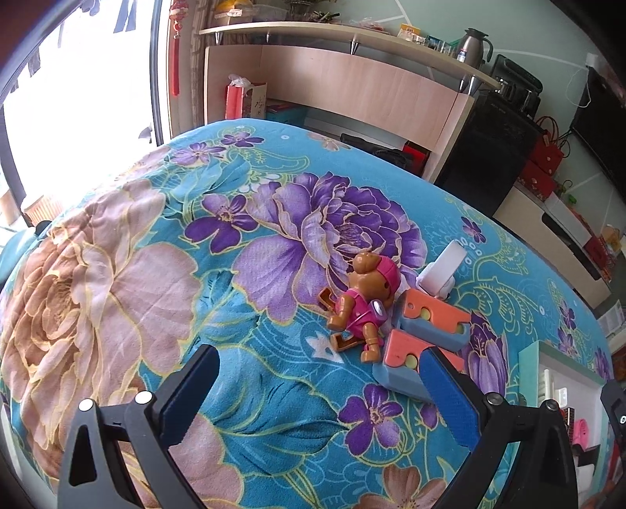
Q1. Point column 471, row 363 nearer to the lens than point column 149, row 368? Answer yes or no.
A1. No.

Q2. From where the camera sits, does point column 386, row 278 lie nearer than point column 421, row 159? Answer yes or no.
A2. Yes.

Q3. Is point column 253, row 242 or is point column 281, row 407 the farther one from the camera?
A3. Point column 253, row 242.

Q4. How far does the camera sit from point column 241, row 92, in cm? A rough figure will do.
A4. 93 cm.

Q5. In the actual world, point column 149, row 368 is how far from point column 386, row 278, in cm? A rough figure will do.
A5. 18 cm.

